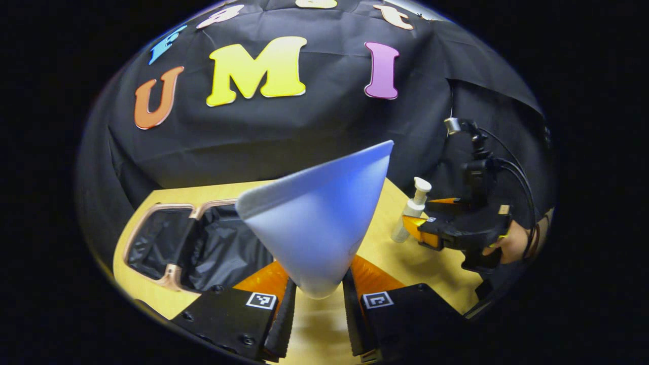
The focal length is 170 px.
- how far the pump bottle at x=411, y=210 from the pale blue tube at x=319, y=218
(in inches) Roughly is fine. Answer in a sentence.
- The pale blue tube at x=319, y=218 lies at a distance from the pump bottle at x=411, y=210 of about 11 in.
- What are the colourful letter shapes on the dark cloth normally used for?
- They are used to spell out words.
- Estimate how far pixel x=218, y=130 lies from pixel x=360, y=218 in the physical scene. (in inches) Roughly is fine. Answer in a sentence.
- Pixel x=360, y=218 and pixel x=218, y=130 sit about 22 in from each other.
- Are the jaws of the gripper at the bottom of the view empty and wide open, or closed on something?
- Closed on something
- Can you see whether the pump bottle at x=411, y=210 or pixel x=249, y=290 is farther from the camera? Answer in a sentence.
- Of the pump bottle at x=411, y=210 and pixel x=249, y=290, the more remote from the camera is the pump bottle at x=411, y=210.
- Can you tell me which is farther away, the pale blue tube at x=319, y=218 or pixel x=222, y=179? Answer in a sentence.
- Comparing how far the pale blue tube at x=319, y=218 and pixel x=222, y=179 are from the camera, the farther is pixel x=222, y=179.
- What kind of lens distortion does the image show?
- Fisheye distortion
